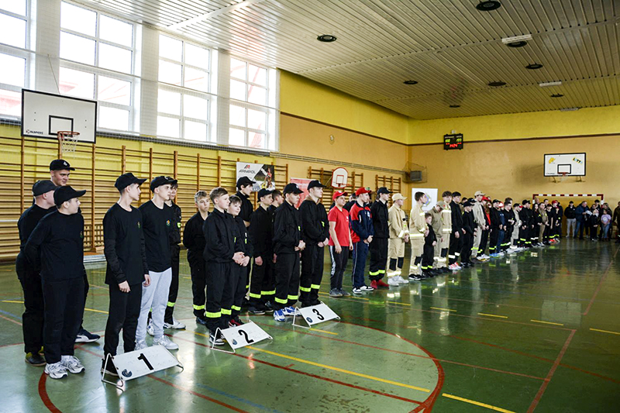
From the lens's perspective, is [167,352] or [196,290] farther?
[196,290]

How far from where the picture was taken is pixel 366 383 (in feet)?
14.6

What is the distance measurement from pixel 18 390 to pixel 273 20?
11.8 m

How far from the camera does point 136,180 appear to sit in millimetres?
4703

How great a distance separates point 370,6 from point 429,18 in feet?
6.27

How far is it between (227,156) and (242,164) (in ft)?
2.10

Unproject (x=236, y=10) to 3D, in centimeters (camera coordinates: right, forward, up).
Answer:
(-202, 1275, 540)

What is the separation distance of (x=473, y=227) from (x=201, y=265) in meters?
9.24

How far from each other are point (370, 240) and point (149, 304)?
5.00 metres

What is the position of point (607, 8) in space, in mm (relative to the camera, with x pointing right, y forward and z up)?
(7584, 11789, 5049)

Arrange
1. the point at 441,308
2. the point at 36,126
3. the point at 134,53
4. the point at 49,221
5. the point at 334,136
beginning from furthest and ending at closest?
the point at 334,136
the point at 134,53
the point at 36,126
the point at 441,308
the point at 49,221

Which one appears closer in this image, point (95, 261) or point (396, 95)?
point (95, 261)

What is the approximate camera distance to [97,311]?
7215 mm

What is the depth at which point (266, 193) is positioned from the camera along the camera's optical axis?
749cm

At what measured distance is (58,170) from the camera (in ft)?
17.5

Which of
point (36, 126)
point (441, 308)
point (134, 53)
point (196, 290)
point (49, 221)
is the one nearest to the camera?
point (49, 221)

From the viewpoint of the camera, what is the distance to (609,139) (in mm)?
23359

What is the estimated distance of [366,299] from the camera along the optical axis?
8453 mm

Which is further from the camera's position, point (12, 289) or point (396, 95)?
point (396, 95)

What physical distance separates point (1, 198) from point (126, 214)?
9093 mm

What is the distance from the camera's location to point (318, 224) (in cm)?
738

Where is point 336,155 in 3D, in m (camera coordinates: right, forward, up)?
(1.29, 22.31, 2.46)

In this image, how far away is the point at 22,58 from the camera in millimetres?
11891
